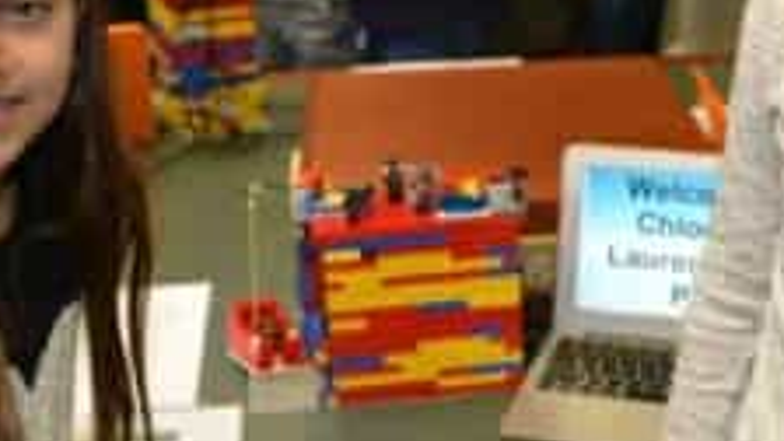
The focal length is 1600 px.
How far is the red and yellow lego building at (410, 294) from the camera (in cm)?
155.2
